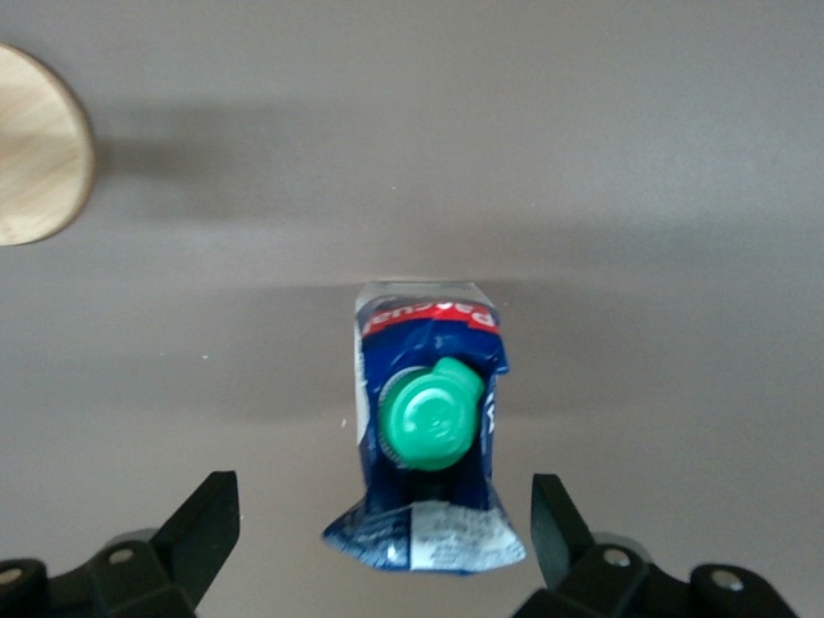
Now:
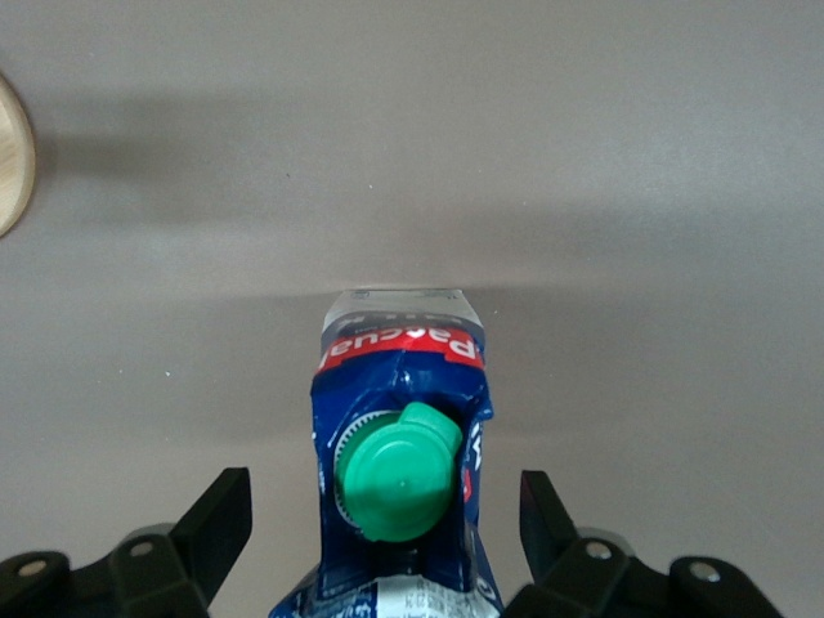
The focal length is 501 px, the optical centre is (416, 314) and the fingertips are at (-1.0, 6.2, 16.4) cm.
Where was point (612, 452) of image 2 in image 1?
[613, 435]
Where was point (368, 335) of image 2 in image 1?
[404, 307]
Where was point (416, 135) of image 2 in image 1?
[435, 142]
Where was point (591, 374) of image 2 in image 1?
[593, 362]
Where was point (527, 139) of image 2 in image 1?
[535, 147]
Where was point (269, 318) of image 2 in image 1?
[299, 307]
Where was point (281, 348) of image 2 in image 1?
[309, 334]
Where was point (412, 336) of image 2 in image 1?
[441, 308]
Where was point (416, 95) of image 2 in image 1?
[435, 106]
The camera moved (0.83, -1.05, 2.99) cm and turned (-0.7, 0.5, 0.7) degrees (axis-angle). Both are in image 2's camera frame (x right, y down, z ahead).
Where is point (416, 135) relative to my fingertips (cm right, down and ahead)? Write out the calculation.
In image 1: (435, 142)
Lens distortion: small
Without the rotation = (435, 142) rotated by (0.7, -0.5, -0.7) degrees = (429, 135)
Parallax in x = 429 - 416 = 13 px
Pixels from centre = 429 - 416 = 13 px
Depth = (focal length * move right - pixels from centre * move ahead) / parallax = (501 * 0.83 - 13 * 2.99) / 13 = (415.83 - 38.87) / 13 = 376.96 / 13 = 29.0 cm
Right of the camera = (x - centre x) * depth / focal length = (416 - 416) * 29.0 / 501 = 0.0 cm
Down from the camera = (y - centre y) * depth / focal length = (135 - 314) * 29.0 / 501 = -10.4 cm
Offset = (right, down, depth) - fingertips = (0.0, -10.4, 29.0) - (-1.0, 6.2, 16.4) = (1.0, -16.6, 12.6) cm
If I closed now, would that point be between the fingertips? no
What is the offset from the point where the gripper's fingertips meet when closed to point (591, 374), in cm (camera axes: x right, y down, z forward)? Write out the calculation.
In image 1: (593, 362)
Lens distortion: small
Without the rotation = (593, 362) rotated by (0.7, -0.5, -0.7) degrees = (588, 354)
Parallax in y = 354 - 374 = -20 px
Pixels from centre = 354 - 314 = 40 px
Depth = (focal length * move down - pixels from centre * move ahead) / parallax = (501 * (-1.05) - 40 * 2.99) / (-20) = (-526.05 - 119.6) / (-20) = -645.65 / (-20) = 32.3 cm
Right of the camera = (x - centre x) * depth / focal length = (591 - 416) * 32.3 / 501 = 11.3 cm
Down from the camera = (y - centre y) * depth / focal length = (374 - 314) * 32.3 / 501 = 3.9 cm
Offset = (right, down, depth) - fingertips = (11.3, 3.9, 32.3) - (-1.0, 6.2, 16.4) = (12.3, -2.3, 15.9) cm
If I closed now, would that point be between the fingertips? no
